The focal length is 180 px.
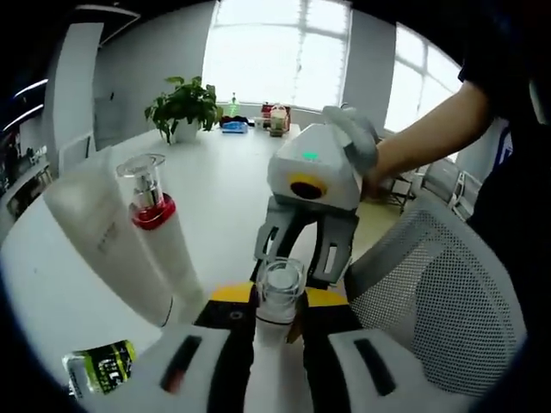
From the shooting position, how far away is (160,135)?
903 millimetres

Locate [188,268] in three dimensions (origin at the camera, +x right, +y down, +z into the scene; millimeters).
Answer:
(-97, 67, 169)

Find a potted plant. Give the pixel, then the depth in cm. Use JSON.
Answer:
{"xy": [182, 103], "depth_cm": 61.2}

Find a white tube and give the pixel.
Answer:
(103, 249)

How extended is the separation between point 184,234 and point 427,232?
363 millimetres

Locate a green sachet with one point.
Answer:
[99,372]

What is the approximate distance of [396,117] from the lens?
6.347 ft

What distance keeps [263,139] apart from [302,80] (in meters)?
1.56

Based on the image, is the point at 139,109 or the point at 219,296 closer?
the point at 219,296

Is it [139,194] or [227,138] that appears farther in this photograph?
[227,138]

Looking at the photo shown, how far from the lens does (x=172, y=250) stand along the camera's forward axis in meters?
0.14

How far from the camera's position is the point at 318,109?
2.04 metres

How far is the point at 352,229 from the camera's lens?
0.16 m

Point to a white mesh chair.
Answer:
[443,310]

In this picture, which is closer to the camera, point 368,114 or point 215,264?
point 215,264

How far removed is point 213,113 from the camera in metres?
0.72

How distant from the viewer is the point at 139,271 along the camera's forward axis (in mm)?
100

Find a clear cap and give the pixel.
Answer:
(280, 291)

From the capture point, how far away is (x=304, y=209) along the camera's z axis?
0.17 meters

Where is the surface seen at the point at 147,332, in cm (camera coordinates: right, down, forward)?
(-15.3, 14.7, 13.0)

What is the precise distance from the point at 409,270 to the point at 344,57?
2498 mm

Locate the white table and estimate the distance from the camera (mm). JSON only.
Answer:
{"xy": [219, 176], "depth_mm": 477}

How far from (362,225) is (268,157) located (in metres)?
1.45
